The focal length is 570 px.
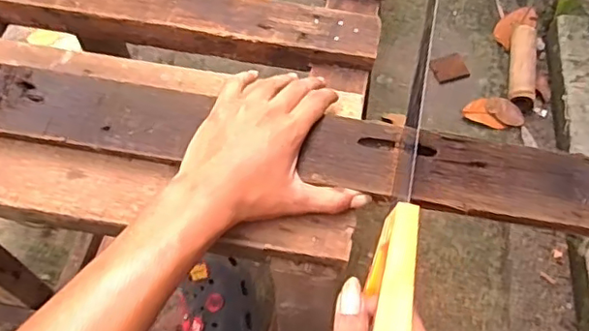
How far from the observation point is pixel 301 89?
1.571ft

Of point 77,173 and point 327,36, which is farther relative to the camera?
point 327,36

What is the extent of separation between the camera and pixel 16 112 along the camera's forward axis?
1.627ft

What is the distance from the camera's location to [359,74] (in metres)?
0.584

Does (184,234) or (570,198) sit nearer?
(184,234)

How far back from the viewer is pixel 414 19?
45.32 inches

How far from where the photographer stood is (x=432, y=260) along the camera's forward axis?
0.914 meters

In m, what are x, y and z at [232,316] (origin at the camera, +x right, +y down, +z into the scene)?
(-0.072, 0.176, 0.709)

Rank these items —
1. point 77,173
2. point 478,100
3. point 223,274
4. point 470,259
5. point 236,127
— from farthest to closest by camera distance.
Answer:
1. point 478,100
2. point 470,259
3. point 223,274
4. point 77,173
5. point 236,127

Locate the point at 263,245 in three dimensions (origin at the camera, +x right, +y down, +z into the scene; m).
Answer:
(-0.023, 0.063, 0.473)

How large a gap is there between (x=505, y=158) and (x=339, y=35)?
214mm

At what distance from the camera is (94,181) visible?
1.619 ft

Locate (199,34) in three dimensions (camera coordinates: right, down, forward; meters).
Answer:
(-0.097, -0.136, 0.588)

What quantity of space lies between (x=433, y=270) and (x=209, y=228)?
579 millimetres

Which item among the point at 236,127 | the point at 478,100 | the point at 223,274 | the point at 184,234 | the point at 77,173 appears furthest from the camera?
the point at 478,100

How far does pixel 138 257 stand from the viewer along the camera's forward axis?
1.270 feet

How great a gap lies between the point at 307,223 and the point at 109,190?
0.165 meters

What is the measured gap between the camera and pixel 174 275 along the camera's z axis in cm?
38.9

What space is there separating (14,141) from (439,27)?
2.883ft

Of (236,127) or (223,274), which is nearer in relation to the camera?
(236,127)

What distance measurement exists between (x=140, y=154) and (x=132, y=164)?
0.014m

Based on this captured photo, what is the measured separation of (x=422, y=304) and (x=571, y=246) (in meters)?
0.268

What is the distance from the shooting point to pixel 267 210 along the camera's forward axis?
448 millimetres
